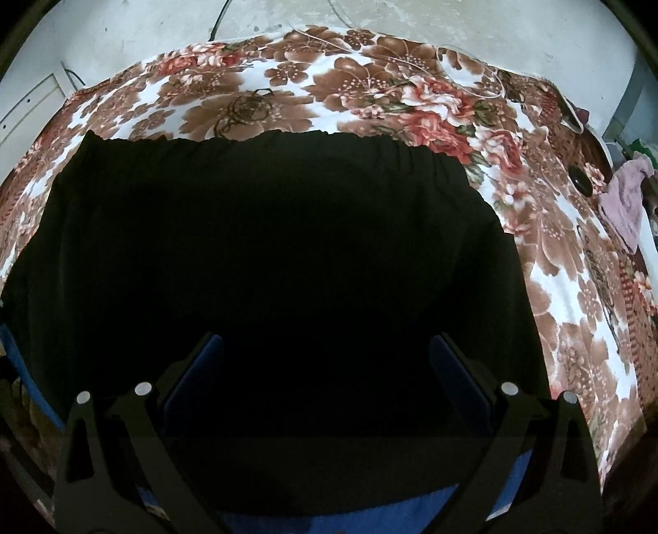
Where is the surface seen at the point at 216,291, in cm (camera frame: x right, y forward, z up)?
(-6.3, 13.2, -1.4)

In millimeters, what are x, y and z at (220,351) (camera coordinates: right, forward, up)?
(-52, 109, -41)

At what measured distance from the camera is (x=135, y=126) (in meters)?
0.305

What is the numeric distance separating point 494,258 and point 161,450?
0.215 meters

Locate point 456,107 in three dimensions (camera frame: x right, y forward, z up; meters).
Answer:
(0.240, 0.361, 0.299)

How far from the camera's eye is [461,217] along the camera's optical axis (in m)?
0.180

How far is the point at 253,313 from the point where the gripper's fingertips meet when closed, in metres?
0.043

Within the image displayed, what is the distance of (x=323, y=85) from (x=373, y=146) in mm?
310

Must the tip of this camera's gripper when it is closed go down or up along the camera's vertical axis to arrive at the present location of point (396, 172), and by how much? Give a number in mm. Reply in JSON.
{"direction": "up", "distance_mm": 106}

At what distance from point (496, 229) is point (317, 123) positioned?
26.3cm

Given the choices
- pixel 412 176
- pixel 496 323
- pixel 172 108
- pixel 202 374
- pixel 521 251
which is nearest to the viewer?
pixel 202 374

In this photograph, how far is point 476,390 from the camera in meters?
0.070

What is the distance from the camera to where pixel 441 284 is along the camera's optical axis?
6.03 inches

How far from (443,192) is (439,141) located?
0.196 meters

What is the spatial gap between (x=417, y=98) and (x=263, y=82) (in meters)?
0.290

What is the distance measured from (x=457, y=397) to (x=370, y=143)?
7.17 inches

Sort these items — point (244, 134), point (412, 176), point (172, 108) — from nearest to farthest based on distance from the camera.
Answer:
point (412, 176) < point (244, 134) < point (172, 108)

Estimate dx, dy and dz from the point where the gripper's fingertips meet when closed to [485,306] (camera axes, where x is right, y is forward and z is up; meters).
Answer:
(0.104, 0.015, 0.009)

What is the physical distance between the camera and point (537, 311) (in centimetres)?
19.3

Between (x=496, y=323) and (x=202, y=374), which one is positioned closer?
(x=202, y=374)

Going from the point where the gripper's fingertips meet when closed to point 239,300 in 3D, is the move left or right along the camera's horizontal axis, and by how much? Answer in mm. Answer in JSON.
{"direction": "left", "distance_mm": 50}

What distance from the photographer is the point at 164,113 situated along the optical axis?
322mm

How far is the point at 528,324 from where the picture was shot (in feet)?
0.451

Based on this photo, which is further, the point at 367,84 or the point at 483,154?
the point at 367,84

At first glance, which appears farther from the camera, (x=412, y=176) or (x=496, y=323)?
(x=412, y=176)

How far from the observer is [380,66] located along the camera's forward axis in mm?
390

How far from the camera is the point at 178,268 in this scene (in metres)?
0.133
